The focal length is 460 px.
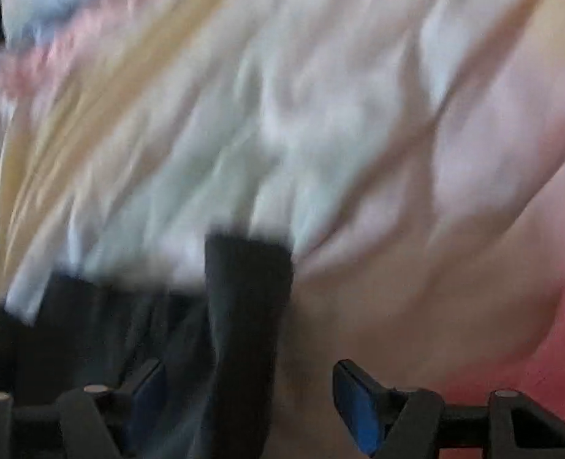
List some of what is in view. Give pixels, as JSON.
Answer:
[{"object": "black garment", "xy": [247, 311]}]

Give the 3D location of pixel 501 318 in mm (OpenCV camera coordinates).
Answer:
(83, 32, 157)

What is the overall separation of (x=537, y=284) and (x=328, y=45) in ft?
0.626

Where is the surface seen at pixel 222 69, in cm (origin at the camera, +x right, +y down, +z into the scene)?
(-4.2, -11.6, 31.7)

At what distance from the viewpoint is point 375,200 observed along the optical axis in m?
0.205

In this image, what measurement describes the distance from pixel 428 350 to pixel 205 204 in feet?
0.490

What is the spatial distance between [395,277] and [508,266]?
4.8cm

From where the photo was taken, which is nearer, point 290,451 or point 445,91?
point 290,451

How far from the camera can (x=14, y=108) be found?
54.2 centimetres

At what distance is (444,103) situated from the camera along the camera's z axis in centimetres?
21.1

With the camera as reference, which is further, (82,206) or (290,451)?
(82,206)

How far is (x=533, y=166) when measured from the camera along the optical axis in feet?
0.579

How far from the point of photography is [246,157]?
0.260 metres

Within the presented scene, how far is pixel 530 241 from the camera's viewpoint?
164 millimetres

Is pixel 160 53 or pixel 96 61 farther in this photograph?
pixel 96 61

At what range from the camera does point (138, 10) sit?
1.582 feet

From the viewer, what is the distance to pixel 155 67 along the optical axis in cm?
37.3

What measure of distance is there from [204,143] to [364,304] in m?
0.158
